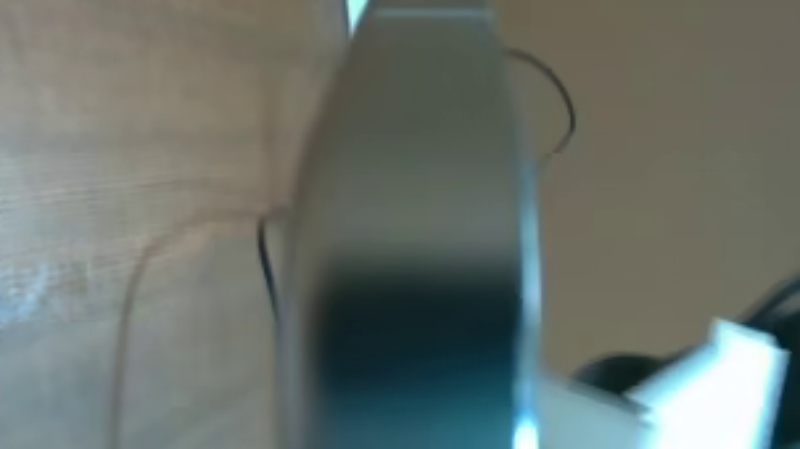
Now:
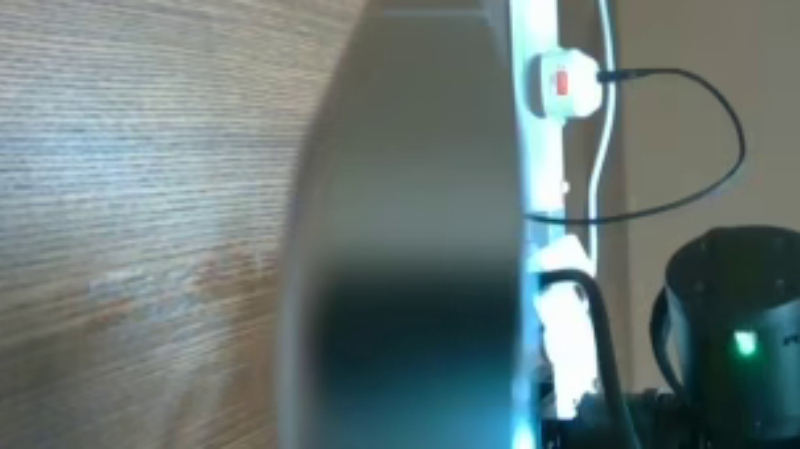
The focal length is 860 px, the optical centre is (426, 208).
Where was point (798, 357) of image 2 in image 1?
moved
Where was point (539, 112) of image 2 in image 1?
hidden
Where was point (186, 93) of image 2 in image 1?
out of view
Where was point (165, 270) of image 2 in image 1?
out of view
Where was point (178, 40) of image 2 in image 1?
out of view
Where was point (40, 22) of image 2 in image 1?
out of view
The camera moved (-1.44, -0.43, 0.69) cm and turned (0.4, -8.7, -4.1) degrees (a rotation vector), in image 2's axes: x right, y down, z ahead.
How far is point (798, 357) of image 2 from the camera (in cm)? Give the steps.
Same point in image 1: it moved, so can't triangulate
Estimated depth ≈ 29.2 cm
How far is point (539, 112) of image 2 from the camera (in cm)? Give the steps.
Same point in image 1: hidden, so can't triangulate
Estimated depth ≈ 63.0 cm
